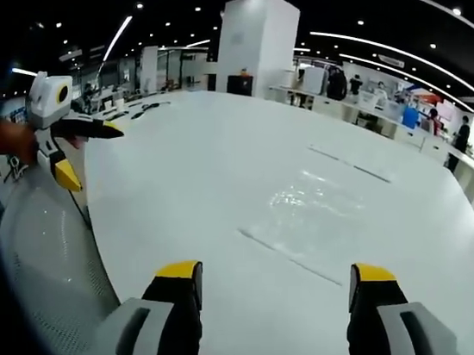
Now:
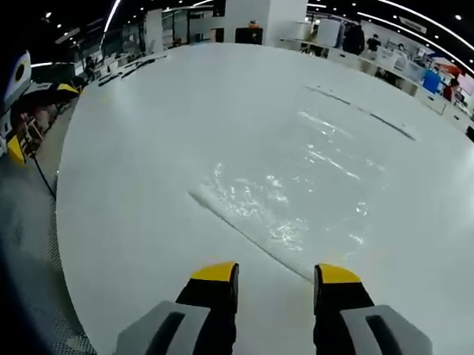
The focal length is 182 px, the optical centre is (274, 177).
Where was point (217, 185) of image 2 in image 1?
[255, 226]
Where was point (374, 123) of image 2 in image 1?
[357, 173]
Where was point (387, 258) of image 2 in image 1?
[372, 264]
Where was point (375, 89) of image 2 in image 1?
[358, 138]
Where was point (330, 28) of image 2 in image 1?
[315, 75]
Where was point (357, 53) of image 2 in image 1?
[340, 99]
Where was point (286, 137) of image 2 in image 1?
[295, 191]
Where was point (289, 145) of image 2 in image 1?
[298, 197]
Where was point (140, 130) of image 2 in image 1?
[173, 179]
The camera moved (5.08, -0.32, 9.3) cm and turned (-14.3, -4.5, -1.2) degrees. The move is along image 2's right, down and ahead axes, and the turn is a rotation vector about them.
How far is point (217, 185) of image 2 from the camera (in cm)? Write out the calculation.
In image 1: (255, 226)
Lens distortion: small
With the camera's turn undone = (255, 226) rotated by (14.3, 4.5, 1.2) degrees = (269, 179)
Parallax in x = 269 - 217 = 52 px
Pixels from centre = 269 - 274 = -5 px
Depth = (focal length · move right - pixels from centre · move ahead) / parallax = (182 · 5.08 - (-5) · 9.3) / 52 = (924.56 - (-46.5)) / 52 = 971.06 / 52 = 18.7 cm
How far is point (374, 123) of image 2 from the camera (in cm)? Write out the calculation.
In image 1: (357, 173)
Lens distortion: too large to triangulate
Depth by eye ≈ 32.5 cm
